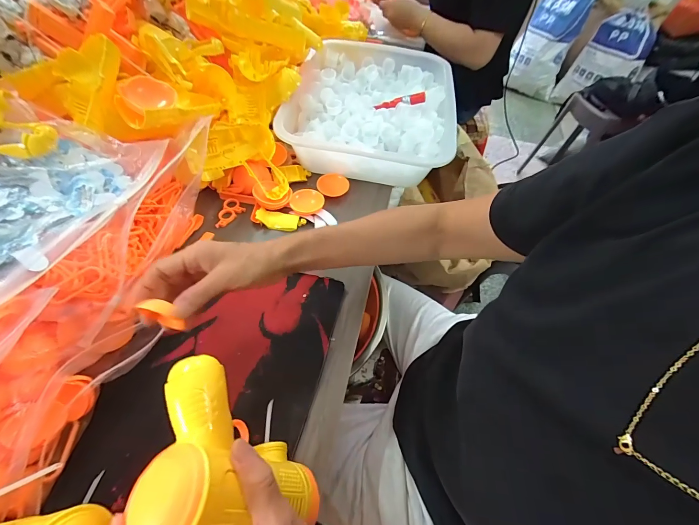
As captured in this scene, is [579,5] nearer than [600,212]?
No

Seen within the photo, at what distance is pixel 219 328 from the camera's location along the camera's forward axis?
385 mm

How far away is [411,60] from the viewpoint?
2.141 ft

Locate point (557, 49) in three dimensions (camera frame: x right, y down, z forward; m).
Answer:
(1.254, -1.285, 1.836)

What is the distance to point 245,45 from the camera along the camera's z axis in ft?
1.767

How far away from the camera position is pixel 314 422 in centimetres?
33.4

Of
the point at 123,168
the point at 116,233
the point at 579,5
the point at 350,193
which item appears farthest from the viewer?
the point at 579,5

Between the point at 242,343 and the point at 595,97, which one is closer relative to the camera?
the point at 242,343

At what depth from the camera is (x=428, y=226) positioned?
36.3cm

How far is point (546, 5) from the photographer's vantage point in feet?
5.560

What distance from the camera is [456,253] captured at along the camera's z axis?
1.221 feet

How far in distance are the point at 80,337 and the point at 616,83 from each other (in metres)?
1.848

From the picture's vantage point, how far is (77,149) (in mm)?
380

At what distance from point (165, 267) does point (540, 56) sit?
2399 mm

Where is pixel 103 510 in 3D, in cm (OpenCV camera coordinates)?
(-18.0, 18.1, 22.2)

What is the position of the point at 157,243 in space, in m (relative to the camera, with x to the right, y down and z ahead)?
(-0.249, -0.025, 0.395)

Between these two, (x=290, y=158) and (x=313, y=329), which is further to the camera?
(x=290, y=158)

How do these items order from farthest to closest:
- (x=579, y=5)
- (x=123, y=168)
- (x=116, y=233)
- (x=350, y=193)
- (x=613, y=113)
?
(x=579, y=5) > (x=613, y=113) > (x=350, y=193) > (x=123, y=168) > (x=116, y=233)

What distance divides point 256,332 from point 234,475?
0.662 feet

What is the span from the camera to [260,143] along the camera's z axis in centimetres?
49.4

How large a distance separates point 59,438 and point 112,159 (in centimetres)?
31.8

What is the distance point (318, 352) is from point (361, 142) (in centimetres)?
35.9

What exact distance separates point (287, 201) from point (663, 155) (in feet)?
1.393
